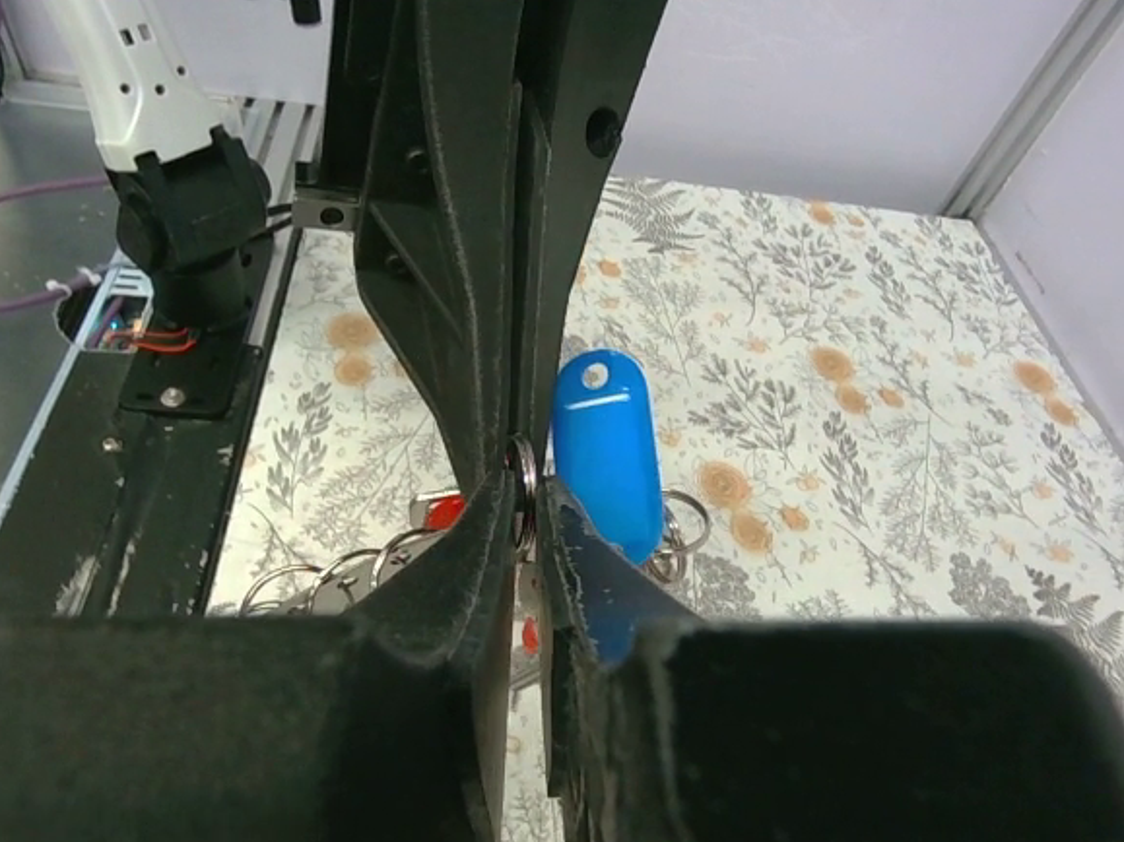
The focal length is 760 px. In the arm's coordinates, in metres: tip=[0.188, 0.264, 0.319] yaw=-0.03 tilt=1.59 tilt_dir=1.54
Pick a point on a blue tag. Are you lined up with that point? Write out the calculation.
Blue tag: at (602, 408)
Spot straight below the gripper: (433, 834)
Gap right in the picture ≈ 0.014 m
Gap up in the picture ≈ 0.014 m
Picture right, in the arm's axes = (cos(yaw), sin(yaw)) = (cos(-0.03), sin(-0.03)) = (1.000, -0.030)
Picture up, in the arm's axes = (-sin(yaw), cos(yaw)) = (0.030, 1.000)
Move = gap right × picture right + gap up × picture up = 0.014 × (1.000, -0.030) + 0.014 × (0.030, 1.000) = (0.014, 0.014) m
Target = tip + move = (0.188, 0.264) + (0.014, 0.014) = (0.202, 0.278) m
Distance to move = √(0.014² + 0.014²) = 0.01980 m
Lined up (within 0.02 m)? 0.01980 < 0.02, so yes
